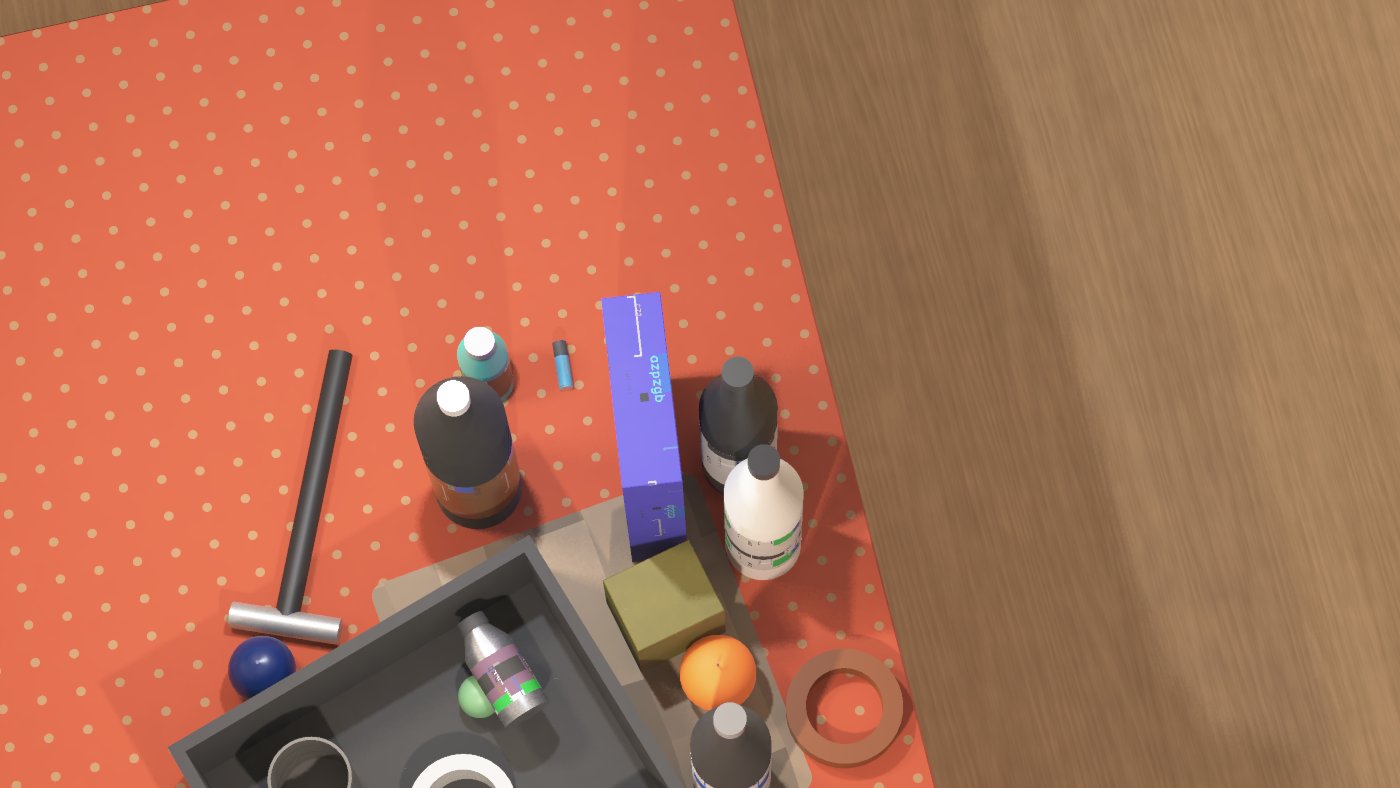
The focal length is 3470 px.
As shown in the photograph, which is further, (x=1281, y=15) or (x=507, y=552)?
(x=1281, y=15)

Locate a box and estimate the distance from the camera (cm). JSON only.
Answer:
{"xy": [664, 605], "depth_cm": 336.8}

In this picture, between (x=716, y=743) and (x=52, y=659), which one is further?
(x=52, y=659)

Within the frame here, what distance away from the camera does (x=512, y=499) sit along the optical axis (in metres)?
3.460

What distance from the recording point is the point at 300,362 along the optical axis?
3.545m

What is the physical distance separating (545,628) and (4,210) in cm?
72.3

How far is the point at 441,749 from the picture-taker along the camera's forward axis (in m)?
3.421

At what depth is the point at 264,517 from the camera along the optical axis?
3497 millimetres

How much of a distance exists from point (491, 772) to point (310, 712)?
0.665ft

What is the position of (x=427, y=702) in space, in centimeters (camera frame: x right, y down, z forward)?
(-27.0, 30.5, 343.5)

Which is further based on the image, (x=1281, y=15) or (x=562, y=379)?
(x=1281, y=15)

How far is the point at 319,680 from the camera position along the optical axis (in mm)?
3350

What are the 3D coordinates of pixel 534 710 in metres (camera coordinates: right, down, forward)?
(-0.161, 0.308, 3.373)

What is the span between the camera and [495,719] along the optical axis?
3429mm

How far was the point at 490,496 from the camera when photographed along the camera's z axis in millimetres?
3391

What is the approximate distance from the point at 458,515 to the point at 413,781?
0.874 ft

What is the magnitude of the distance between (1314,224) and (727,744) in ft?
5.313

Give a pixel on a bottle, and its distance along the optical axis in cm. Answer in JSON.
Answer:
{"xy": [734, 419], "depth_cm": 328.9}

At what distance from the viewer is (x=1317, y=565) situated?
4345 millimetres
